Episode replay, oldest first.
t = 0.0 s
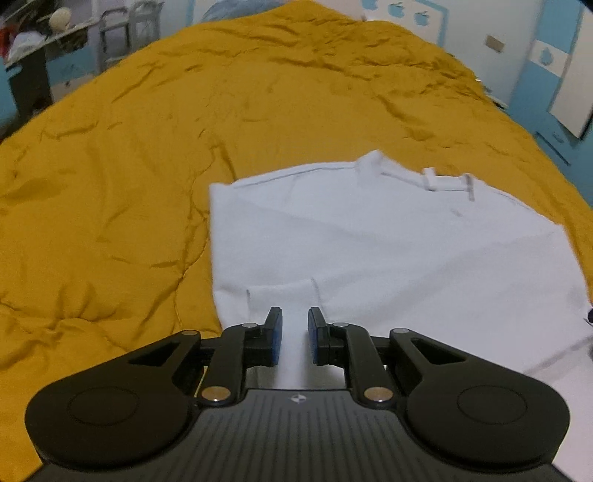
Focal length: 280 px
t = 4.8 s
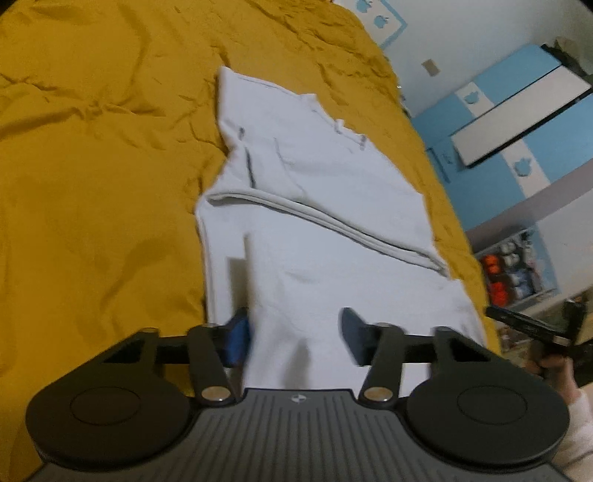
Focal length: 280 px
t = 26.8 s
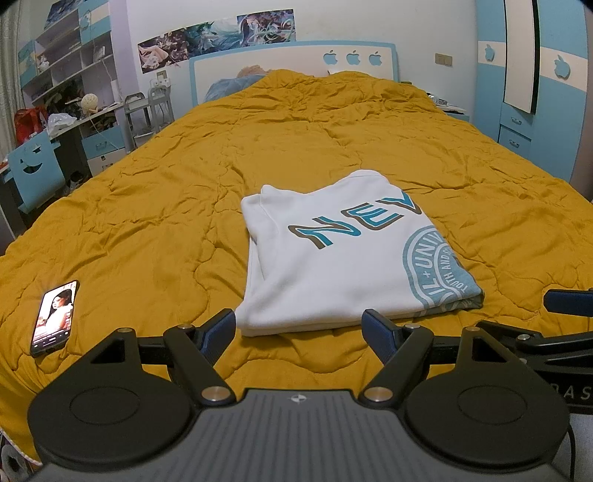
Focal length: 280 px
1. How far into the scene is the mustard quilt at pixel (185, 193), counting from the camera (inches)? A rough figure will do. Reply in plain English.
The mustard quilt at pixel (185, 193) has a depth from the camera of 22 inches.
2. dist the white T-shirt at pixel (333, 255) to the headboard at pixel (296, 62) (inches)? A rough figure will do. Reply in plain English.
The white T-shirt at pixel (333, 255) and the headboard at pixel (296, 62) sit about 77 inches from each other.
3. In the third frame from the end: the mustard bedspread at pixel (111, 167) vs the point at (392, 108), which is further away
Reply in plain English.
Given the mustard bedspread at pixel (111, 167) and the point at (392, 108), the farther one from the lens is the point at (392, 108).
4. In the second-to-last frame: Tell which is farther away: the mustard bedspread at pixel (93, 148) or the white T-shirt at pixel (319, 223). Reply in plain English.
Of the mustard bedspread at pixel (93, 148) and the white T-shirt at pixel (319, 223), the more remote from the camera is the white T-shirt.
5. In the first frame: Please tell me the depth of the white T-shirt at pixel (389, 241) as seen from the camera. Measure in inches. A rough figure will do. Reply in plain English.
The white T-shirt at pixel (389, 241) is at a depth of 10 inches.
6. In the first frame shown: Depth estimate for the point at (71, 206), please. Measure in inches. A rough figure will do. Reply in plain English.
The z-distance from the camera to the point at (71, 206) is 9 inches.
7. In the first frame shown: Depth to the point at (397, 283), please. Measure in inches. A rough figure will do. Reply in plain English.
The scene depth at the point at (397, 283) is 8 inches.
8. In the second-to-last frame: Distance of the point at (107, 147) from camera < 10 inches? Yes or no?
yes
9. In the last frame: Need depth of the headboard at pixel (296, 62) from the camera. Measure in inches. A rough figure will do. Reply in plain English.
The camera is separated from the headboard at pixel (296, 62) by 67 inches.
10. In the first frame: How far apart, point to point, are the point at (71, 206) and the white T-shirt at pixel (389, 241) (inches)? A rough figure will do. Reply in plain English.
The distance from the point at (71, 206) to the white T-shirt at pixel (389, 241) is 13 inches.
